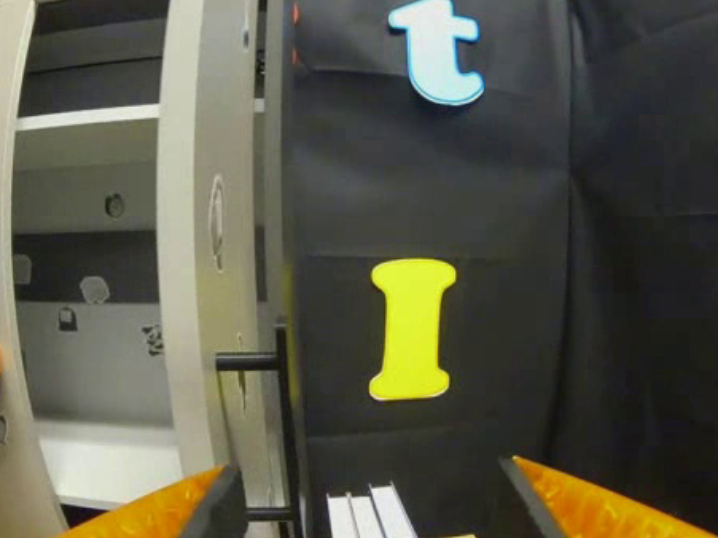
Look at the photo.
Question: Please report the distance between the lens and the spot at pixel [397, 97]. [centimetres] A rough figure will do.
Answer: 94 cm

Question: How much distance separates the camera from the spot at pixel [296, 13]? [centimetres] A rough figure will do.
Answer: 90 cm

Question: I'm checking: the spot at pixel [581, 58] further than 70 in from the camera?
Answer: Nope

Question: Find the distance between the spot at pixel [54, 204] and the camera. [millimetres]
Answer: 694 mm

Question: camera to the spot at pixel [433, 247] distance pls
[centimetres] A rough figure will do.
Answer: 96 cm

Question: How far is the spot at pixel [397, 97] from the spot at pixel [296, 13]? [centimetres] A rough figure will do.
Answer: 29 cm

